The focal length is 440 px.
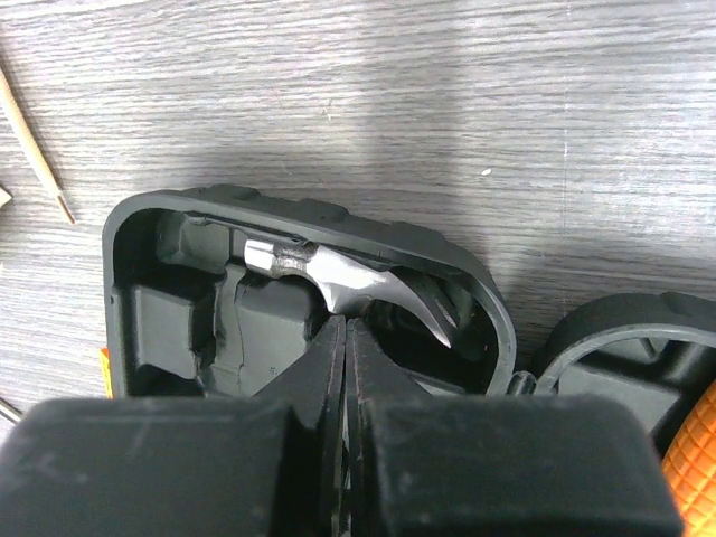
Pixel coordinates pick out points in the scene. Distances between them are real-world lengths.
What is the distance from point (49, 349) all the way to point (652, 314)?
11.29 inches

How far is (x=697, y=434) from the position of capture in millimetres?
127

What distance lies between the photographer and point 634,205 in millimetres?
128

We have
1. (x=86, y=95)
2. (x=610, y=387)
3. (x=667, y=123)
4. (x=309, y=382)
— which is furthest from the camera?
(x=86, y=95)

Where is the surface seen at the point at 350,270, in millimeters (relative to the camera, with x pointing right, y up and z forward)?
(0, 1, 136)

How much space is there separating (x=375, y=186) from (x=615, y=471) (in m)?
0.127

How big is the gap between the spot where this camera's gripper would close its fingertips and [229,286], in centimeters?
5.0

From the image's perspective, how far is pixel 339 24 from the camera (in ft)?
0.429

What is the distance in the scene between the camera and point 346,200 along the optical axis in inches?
6.09

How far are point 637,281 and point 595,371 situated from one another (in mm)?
31

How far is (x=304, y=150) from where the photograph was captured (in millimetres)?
151

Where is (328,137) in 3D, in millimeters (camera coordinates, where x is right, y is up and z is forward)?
(-8, 46, 147)

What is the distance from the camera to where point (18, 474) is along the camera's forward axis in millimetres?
31

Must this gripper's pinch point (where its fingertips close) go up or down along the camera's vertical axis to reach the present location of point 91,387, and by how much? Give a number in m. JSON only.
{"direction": "down", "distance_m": 0.048}

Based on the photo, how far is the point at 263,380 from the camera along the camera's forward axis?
0.546 feet

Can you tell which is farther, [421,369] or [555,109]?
[421,369]

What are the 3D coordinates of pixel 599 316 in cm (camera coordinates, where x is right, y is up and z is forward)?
(7.1, -1.2, 12.5)

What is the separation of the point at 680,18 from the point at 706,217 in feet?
0.175

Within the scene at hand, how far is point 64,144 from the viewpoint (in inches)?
7.16

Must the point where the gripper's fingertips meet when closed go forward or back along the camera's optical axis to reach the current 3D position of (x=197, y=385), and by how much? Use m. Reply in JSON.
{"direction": "forward", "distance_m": 0.058}

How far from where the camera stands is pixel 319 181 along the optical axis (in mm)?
155

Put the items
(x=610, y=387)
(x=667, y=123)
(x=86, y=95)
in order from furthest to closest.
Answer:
(x=86, y=95), (x=610, y=387), (x=667, y=123)

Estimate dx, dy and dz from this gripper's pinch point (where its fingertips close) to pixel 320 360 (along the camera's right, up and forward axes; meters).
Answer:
(-0.005, -0.002, -0.047)

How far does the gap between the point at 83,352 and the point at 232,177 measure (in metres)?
0.151

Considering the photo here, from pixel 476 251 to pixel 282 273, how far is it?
0.066 meters

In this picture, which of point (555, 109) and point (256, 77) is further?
point (256, 77)

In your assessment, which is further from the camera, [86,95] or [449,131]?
[86,95]
